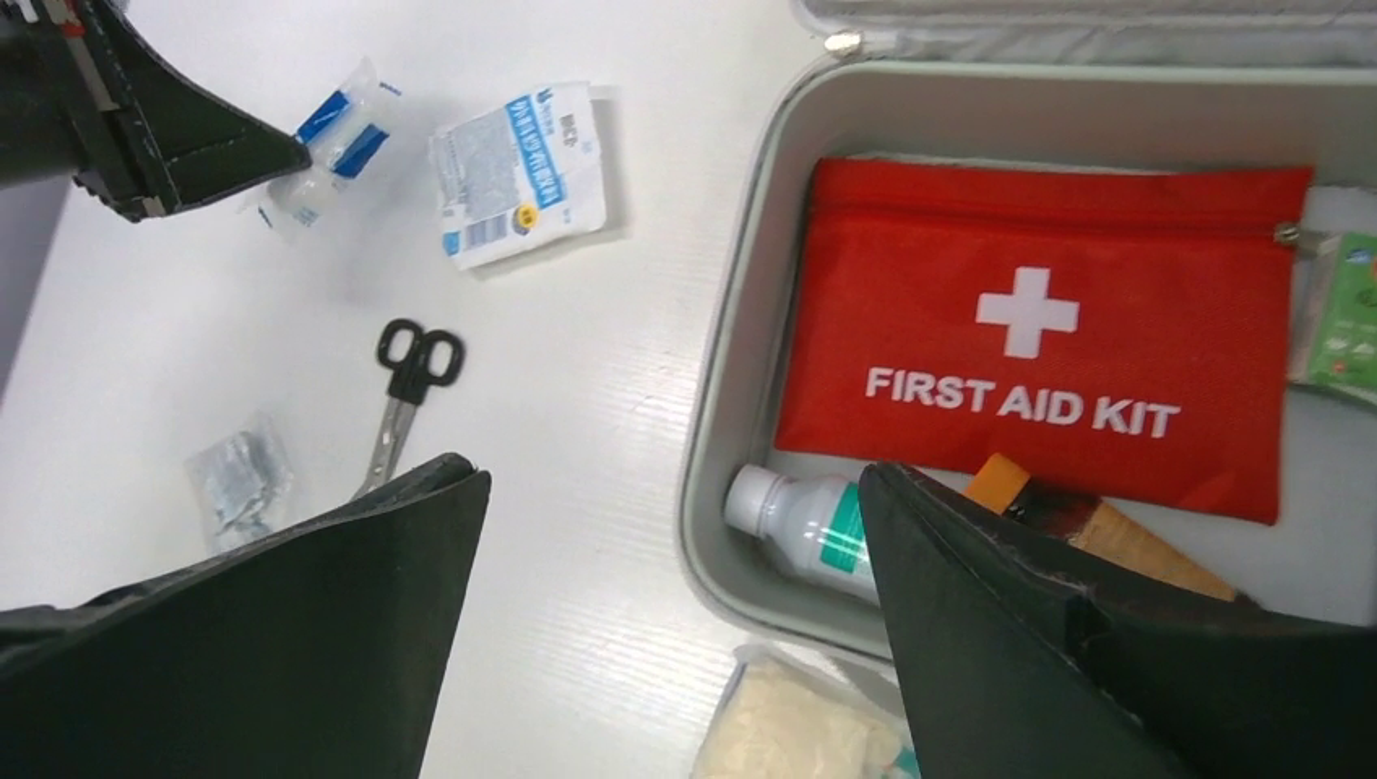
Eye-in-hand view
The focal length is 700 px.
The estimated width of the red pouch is 12.2 cm.
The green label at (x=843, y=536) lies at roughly 27.5 cm from the camera.
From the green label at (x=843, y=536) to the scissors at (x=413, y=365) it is 27.6 cm.
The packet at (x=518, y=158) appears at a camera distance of 39.8 cm.
